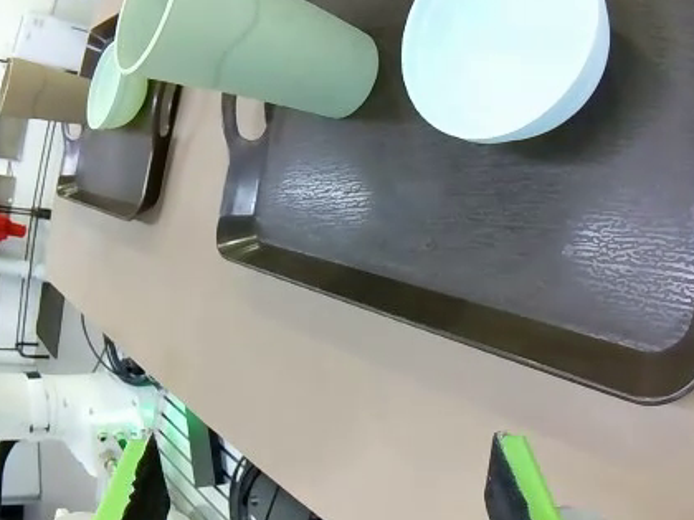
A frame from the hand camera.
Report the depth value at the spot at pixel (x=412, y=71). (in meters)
About 0.301 meters
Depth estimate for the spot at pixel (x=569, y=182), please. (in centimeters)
About 28.8 centimeters
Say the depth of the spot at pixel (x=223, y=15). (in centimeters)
About 30.5 centimeters
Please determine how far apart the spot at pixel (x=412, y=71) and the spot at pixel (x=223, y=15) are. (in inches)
About 4.2 inches
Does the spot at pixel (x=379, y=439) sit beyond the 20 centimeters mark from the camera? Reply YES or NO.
YES
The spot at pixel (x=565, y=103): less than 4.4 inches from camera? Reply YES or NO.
NO
